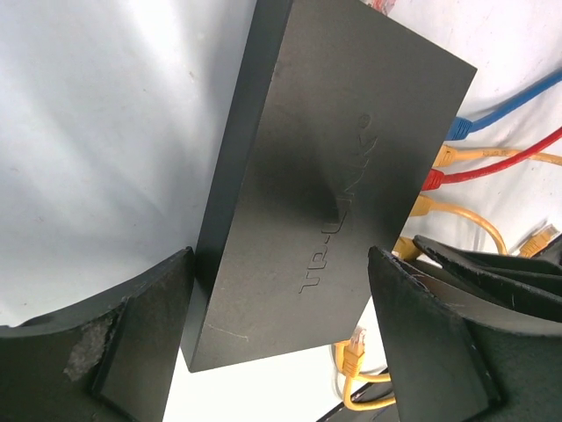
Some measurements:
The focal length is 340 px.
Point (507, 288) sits 17.4 centimeters from the camera.
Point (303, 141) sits 12.4 centimeters from the camera.
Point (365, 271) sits 18.1 centimeters from the camera.
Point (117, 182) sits 12.1 centimeters from the camera.
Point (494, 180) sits 25.1 centimeters from the camera.
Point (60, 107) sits 10.2 centimeters from the camera.
